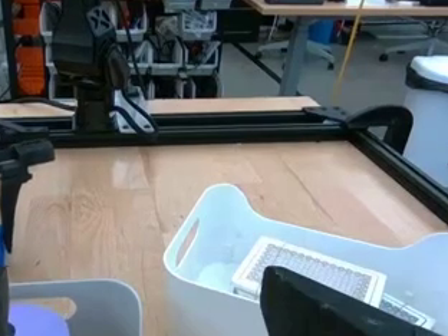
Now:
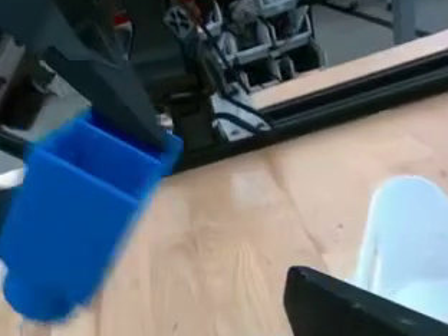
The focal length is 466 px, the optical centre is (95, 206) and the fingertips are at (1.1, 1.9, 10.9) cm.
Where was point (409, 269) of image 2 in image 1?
[211, 249]
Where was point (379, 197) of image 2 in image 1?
[205, 195]
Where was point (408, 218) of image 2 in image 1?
[221, 215]
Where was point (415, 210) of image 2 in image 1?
[226, 210]
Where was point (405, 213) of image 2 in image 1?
[219, 210]
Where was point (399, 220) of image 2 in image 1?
[215, 215]
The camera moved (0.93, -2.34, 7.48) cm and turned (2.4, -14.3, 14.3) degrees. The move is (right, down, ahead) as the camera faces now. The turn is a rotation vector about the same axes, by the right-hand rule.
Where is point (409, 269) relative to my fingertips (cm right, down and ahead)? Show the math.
In image 1: (211, 249)
Lens distortion: too large to triangulate
Estimated depth ≈ 29.2 cm
Right of the camera ≈ 20.0 cm
Down from the camera ≈ 4.0 cm
Offset = (right, down, depth) - fingertips = (20.0, 4.0, 29.2) - (1.1, 1.9, 10.9) = (18.9, 2.1, 18.3) cm
Between the fingers? no
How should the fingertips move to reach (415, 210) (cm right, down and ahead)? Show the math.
In image 1: (226, 210)
Lens distortion: too large to triangulate
Estimated depth ≈ 28.3 cm
Right of the camera ≈ 19.7 cm
Down from the camera ≈ 0.2 cm
Offset = (right, down, depth) - fingertips = (19.7, 0.2, 28.3) - (1.1, 1.9, 10.9) = (18.6, -1.7, 17.4) cm
Between the fingers? no
